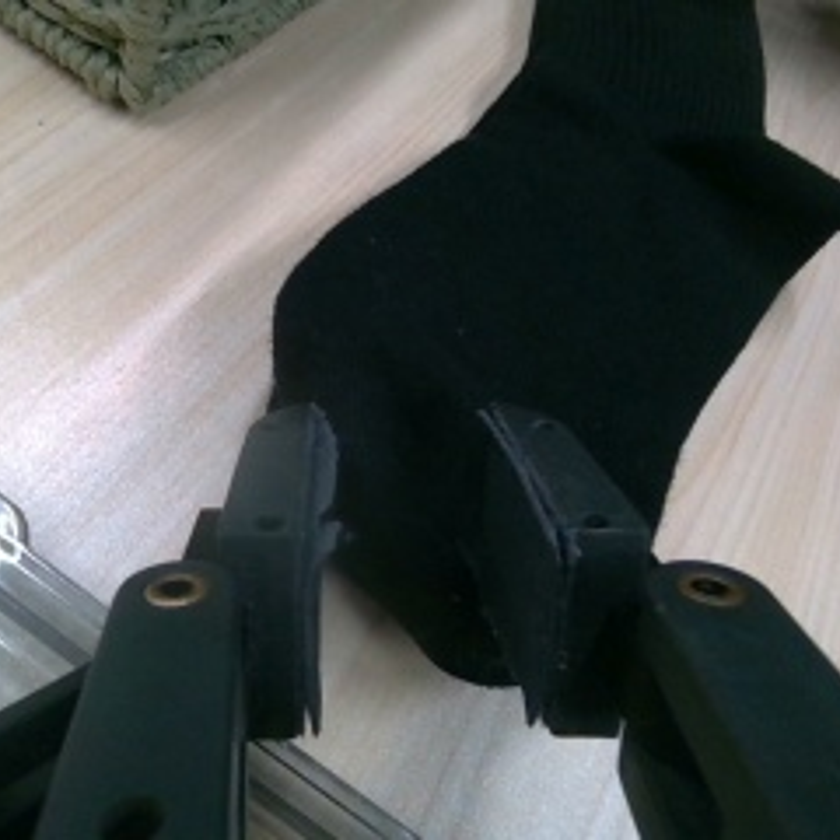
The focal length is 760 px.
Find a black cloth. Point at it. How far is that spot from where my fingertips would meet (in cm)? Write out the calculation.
Where the fingertips would meet: at (395, 470), depth ≈ 11.4 cm
Black cloth: at (554, 278), depth ≈ 16.2 cm
Ahead = object depth − fingertip depth = 16.2 − 11.4 = 4.8 cm
Right of the fingertips ≈ 3.8 cm
Down from the fingertips ≈ -3.8 cm
Straight-line distance = √(ahead² + right² + down²) = √(4.8² + 3.8² + (-3.8)²) = 7.2 cm
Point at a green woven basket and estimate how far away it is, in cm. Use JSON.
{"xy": [141, 47], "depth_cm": 14.0}
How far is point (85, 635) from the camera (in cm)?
10.6
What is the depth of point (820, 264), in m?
0.22
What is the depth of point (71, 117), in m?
0.15
